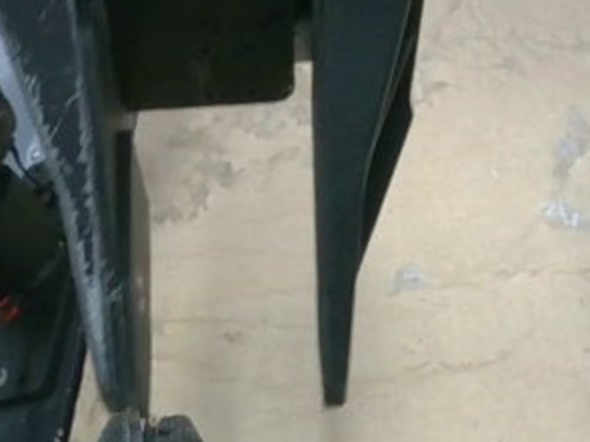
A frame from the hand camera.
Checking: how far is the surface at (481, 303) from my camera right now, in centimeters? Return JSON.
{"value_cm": 37.3}
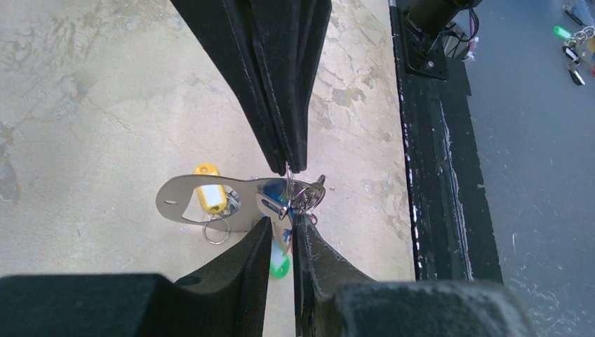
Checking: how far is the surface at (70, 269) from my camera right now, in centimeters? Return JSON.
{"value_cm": 22.7}
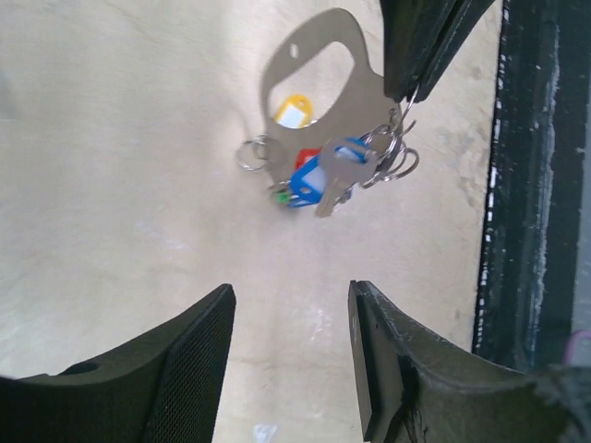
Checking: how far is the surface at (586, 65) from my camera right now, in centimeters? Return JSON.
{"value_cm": 39.2}
